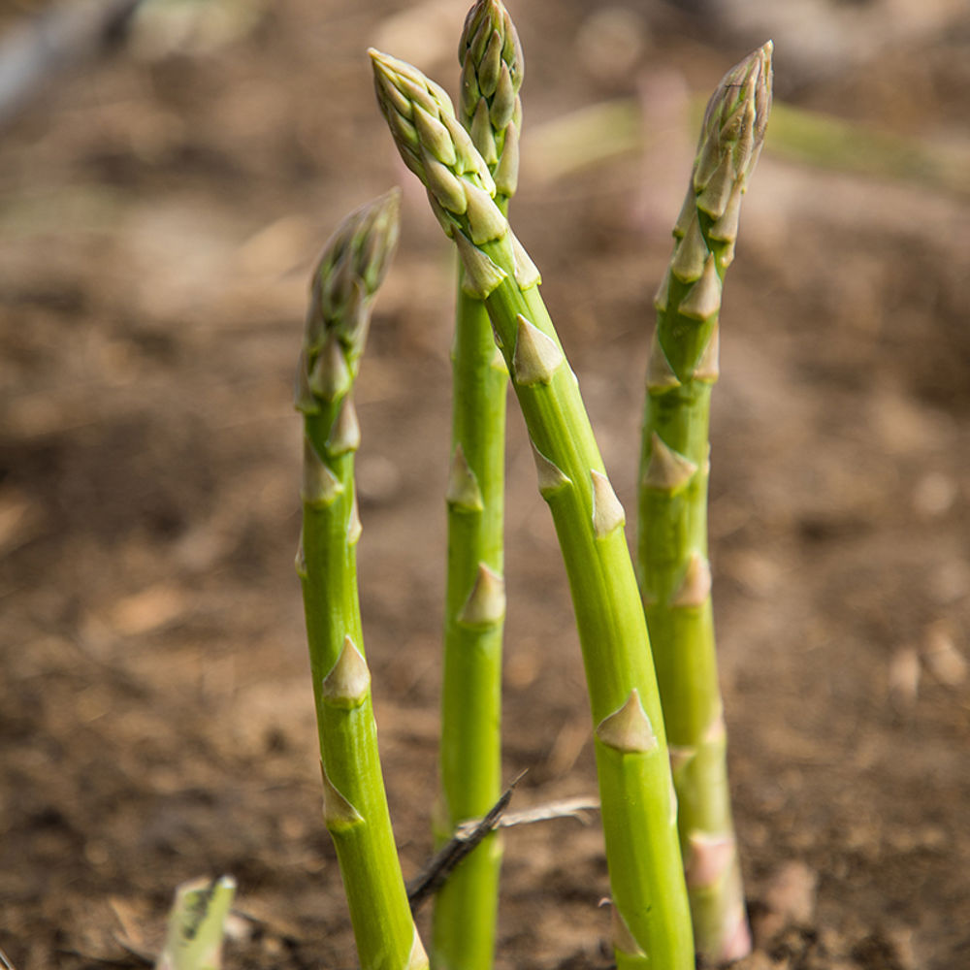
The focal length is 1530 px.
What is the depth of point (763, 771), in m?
0.428
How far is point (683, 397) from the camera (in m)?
0.301
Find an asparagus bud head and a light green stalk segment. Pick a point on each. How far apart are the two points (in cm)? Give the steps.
Asparagus bud head: at (345, 301), depth ≈ 28.4 cm
Light green stalk segment: at (685, 504), depth ≈ 31.0 cm
Difference in the image plane ≈ 7.7 cm
Depth difference = 31.0 - 28.4 = 2.6 cm
Straight-line distance = √(difference in the image plane² + depth difference²) = √(7.7² + 2.6²) = 8.1 cm
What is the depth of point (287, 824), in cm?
42.3
